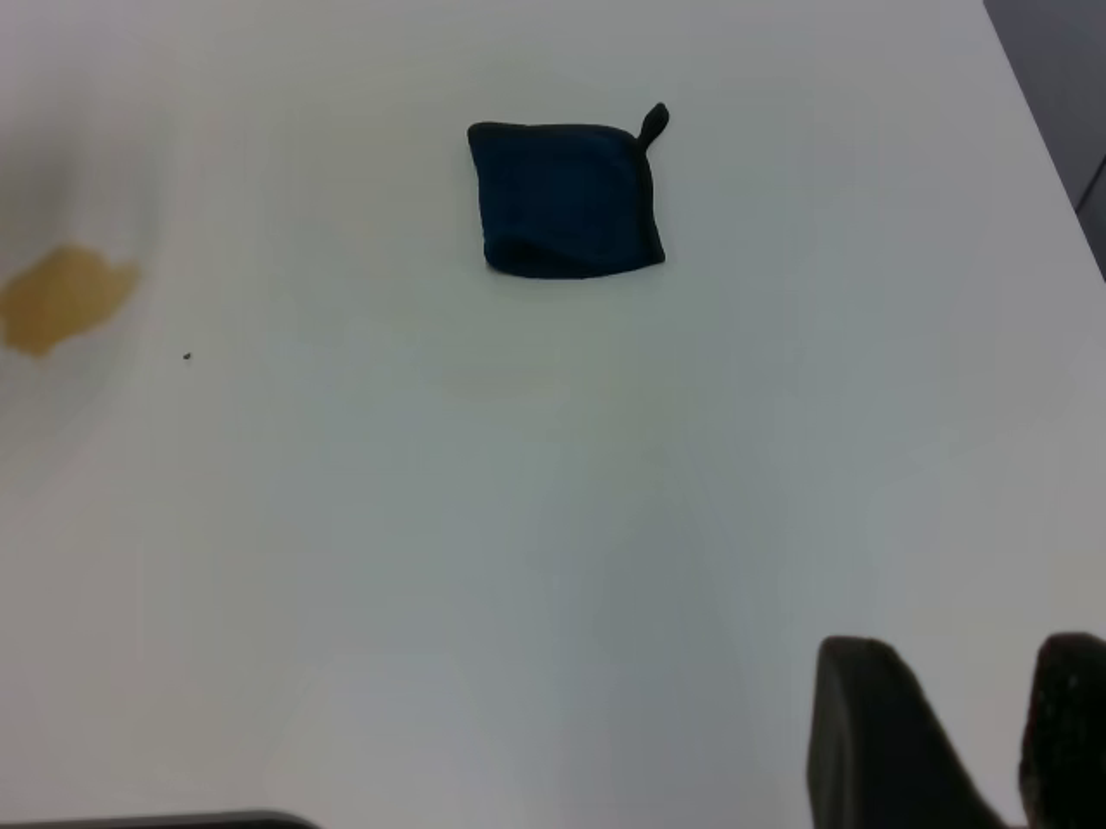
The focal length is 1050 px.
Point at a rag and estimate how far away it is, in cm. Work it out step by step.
Position in the image: (569, 194)
Opposite edges: (480, 206), (652, 188)
Apparent size = √((652 - 480)² + (206 - 188)²) = 173 px
Real size ≈ 10.6 cm
Depth = focal length × real size / apparent size = 1050 × 10.6 / 173 = 64.3 cm
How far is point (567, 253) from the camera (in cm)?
61.1
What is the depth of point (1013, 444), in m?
0.55
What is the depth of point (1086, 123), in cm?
94.6
